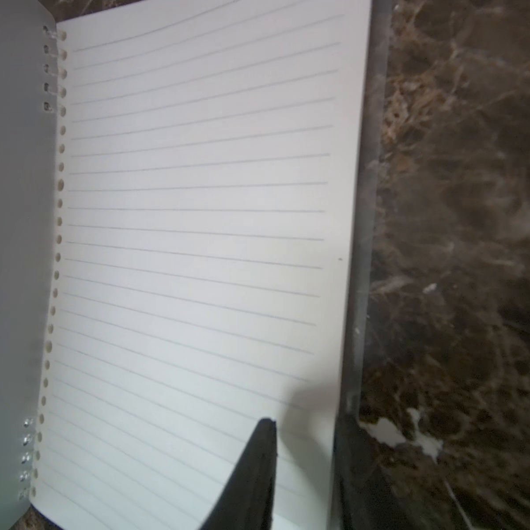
In the wrist camera image, what side-to-side and up-down translation aligns the tool tip with the large notebook at (x=117, y=269), in centimetres? Roughly is fine. -> 9 cm left and 2 cm up to line up with the large notebook at (x=117, y=269).
